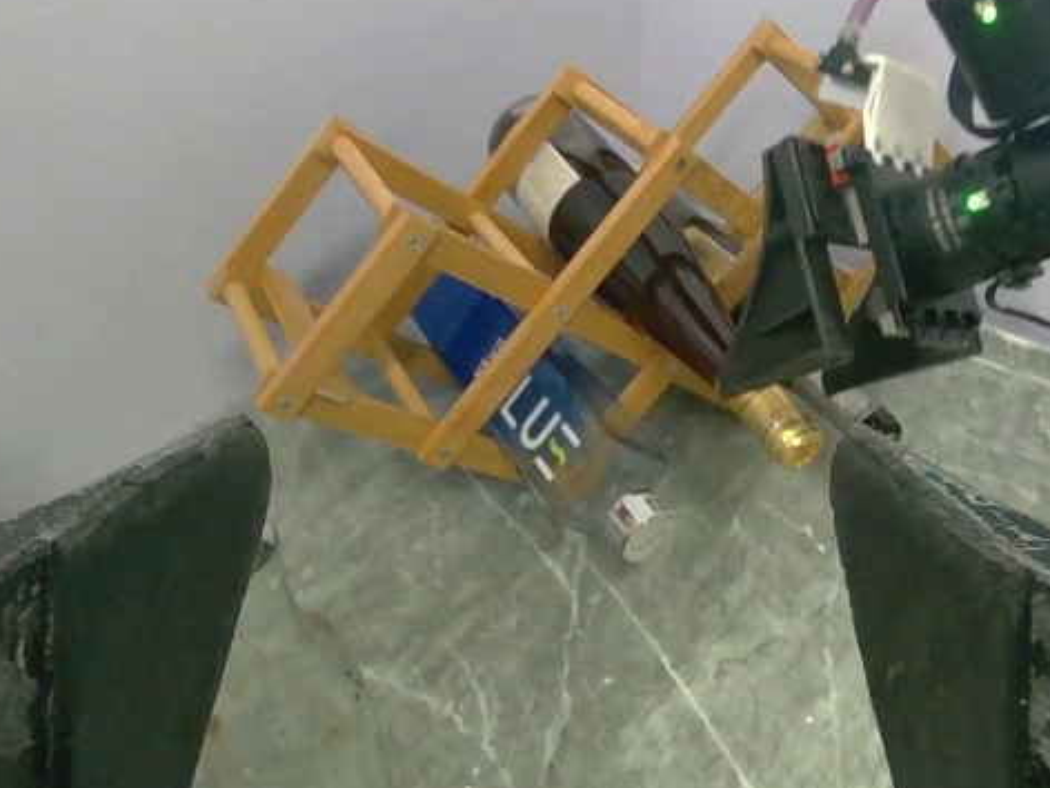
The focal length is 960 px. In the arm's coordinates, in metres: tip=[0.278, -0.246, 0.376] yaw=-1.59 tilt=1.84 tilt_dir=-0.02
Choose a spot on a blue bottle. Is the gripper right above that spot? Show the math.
Blue bottle: pixel (583, 455)
Spot straight below the gripper: below the picture
Error right in the picture ≈ -0.003 m
Error up in the picture ≈ 0.286 m
Picture right, in the arm's axes = (cos(yaw), sin(yaw)) = (cos(-1.59), sin(-1.59)) = (-0.019, -1.000)
Picture up, in the arm's axes = (-sin(yaw), cos(yaw)) = (1.000, -0.019)
Move = error right × picture right + error up × picture up = -0.003 × (-0.019, -1.000) + 0.286 × (1.000, -0.019) = (0.286, -0.002) m
Goal = tip + move = (0.278, -0.246) + (0.286, -0.002) = (0.564, -0.248) m
Length of the move = √(0.286² + (-0.002)²) = 0.286 m
Lined up (within 0.02 m)? 0.286 ≥ 0.02, so no
